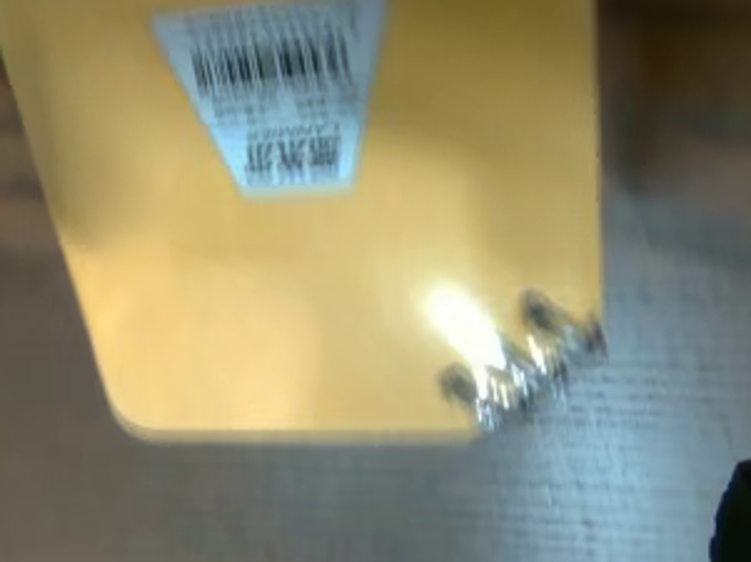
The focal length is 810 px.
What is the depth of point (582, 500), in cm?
14.4
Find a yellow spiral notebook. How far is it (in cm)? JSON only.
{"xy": [298, 61], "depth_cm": 10.6}
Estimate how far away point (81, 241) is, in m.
0.124
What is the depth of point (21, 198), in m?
0.136
